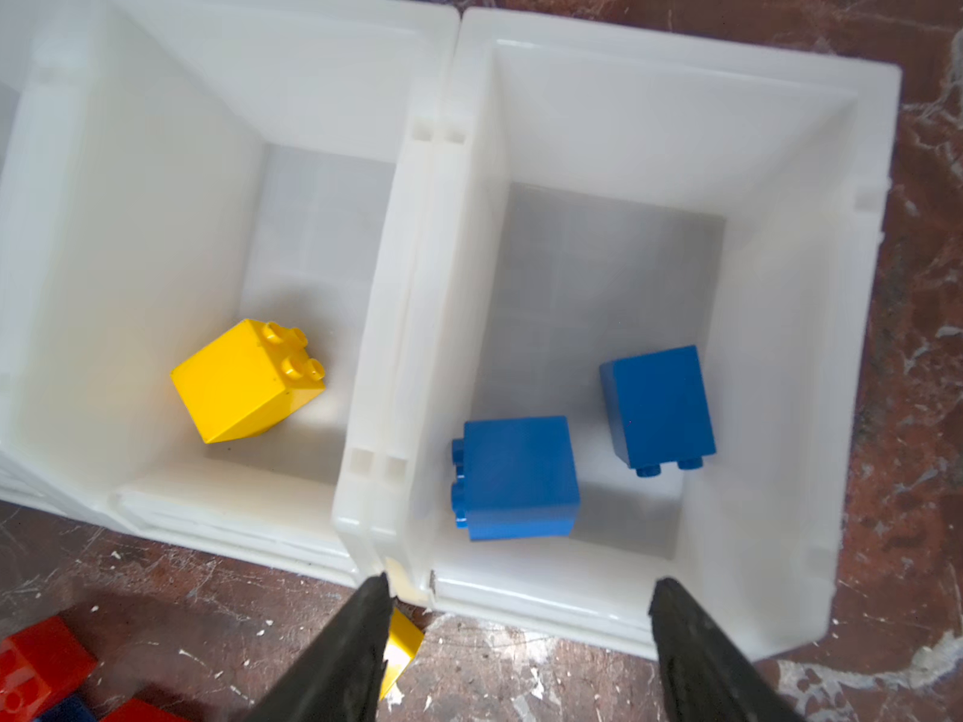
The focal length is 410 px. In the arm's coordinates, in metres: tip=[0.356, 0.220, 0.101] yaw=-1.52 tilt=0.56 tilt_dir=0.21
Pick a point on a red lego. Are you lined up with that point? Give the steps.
Red lego: at (38, 665)
Spot straight below the gripper: (526, 527)
Gap right in the image ≈ -0.221 m
Gap up in the image ≈ -0.067 m
Image right, in the arm's axes = (cos(yaw), sin(yaw)) = (cos(-1.52), sin(-1.52)) = (0.051, -0.999)
Image up, in the arm's axes = (-sin(yaw), cos(yaw)) = (0.999, 0.051)
Move = gap right · image right + gap up · image up = -0.221 · (0.051, -0.999) + (-0.067) · (0.999, 0.051) = (-0.078, 0.217) m
Target = tip + move = (0.356, 0.220) + (-0.078, 0.217) = (0.278, 0.437) m
Length of the move = √((-0.078)² + 0.217²) = 0.231 m
Lined up (within 0.02 m)? 0.231 ≥ 0.02, so no
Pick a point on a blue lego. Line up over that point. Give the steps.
Blue lego: at (652, 387)
Spot straight below the gripper: (526, 527)
Gap right in the image ≈ 0.046 m
Gap up in the image ≈ 0.046 m
Image right, in the arm's axes = (cos(yaw), sin(yaw)) = (cos(-1.52), sin(-1.52)) = (0.051, -0.999)
Image up, in the arm's axes = (-sin(yaw), cos(yaw)) = (0.999, 0.051)
Move = gap right · image right + gap up · image up = 0.046 · (0.051, -0.999) + 0.046 · (0.999, 0.051) = (0.048, -0.044) m
Target = tip + move = (0.356, 0.220) + (0.048, -0.044) = (0.404, 0.176) m
Length of the move = √(0.048² + (-0.044)²) = 0.065 m
Lined up already (within 0.02 m)? 0.065 ≥ 0.02, so no
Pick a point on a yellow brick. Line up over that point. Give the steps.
Yellow brick: at (251, 377)
Spot straight below the gripper: (526, 527)
Gap right in the image ≈ -0.110 m
Gap up in the image ≈ 0.051 m
Image right, in the arm's axes = (cos(yaw), sin(yaw)) = (cos(-1.52), sin(-1.52)) = (0.051, -0.999)
Image up, in the arm's axes = (-sin(yaw), cos(yaw)) = (0.999, 0.051)
Move = gap right · image right + gap up · image up = -0.110 · (0.051, -0.999) + 0.051 · (0.999, 0.051) = (0.045, 0.112) m
Target = tip + move = (0.356, 0.220) + (0.045, 0.112) = (0.401, 0.332) m
Length of the move = √(0.045² + 0.112²) = 0.121 m
Lined up already (within 0.02 m)? 0.121 ≥ 0.02, so no
